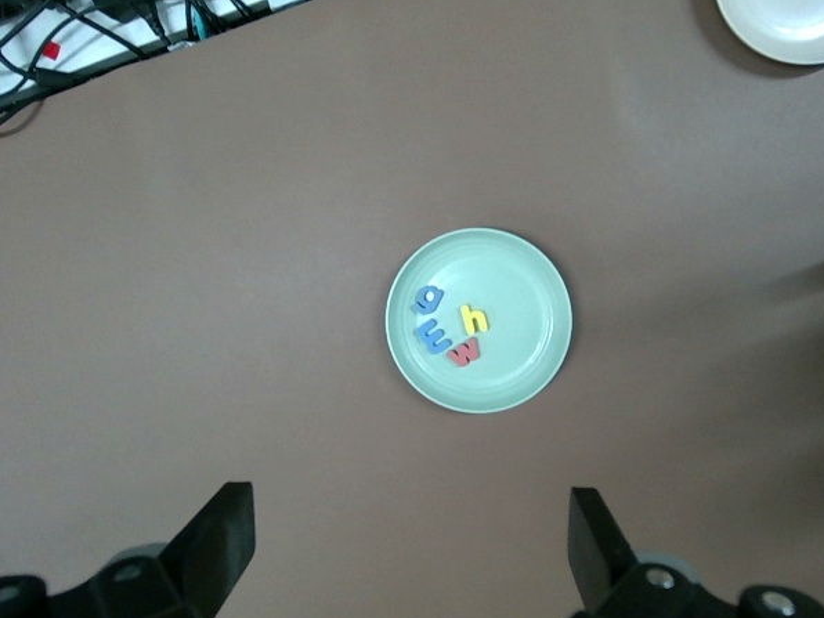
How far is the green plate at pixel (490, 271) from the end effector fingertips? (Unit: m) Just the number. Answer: 0.442
